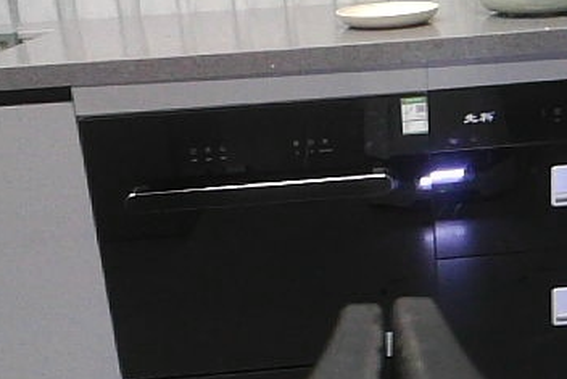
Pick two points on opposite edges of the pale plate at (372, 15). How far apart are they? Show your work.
Physical span ~ 17.5 cm
Edge pixels: (337, 15), (432, 15)
Span in pixels = 432 - 337 = 95 px
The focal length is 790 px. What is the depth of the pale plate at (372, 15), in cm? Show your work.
Distance = focal length * physical span / span in pixels = 790 * 17.5 / 95 = 145.5 cm
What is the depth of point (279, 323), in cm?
145.6
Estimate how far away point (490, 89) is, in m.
1.35
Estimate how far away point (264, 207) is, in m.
1.38
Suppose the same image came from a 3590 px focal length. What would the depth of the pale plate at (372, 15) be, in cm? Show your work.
Distance = focal length * physical span / span in pixels = 3590 * 17.5 / 95 = 661.3 cm
